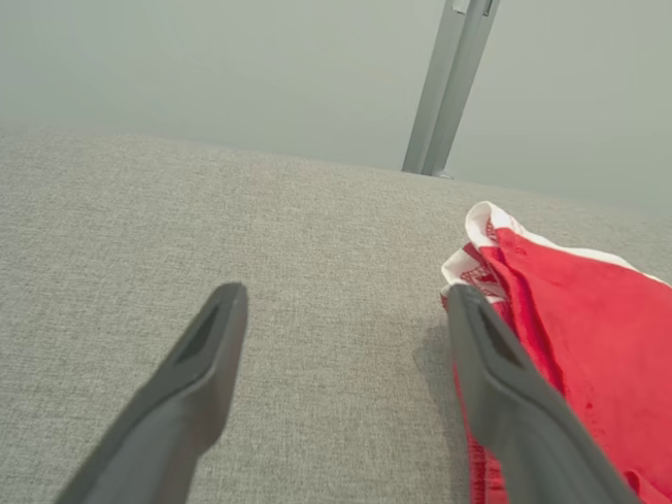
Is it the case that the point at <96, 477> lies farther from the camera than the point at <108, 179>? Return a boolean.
False

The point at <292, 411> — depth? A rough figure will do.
20 centimeters.

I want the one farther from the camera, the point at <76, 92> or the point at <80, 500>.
The point at <76, 92>.

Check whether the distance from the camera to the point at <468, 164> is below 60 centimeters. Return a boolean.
False

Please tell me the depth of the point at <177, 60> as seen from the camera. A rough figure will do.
60 centimeters.

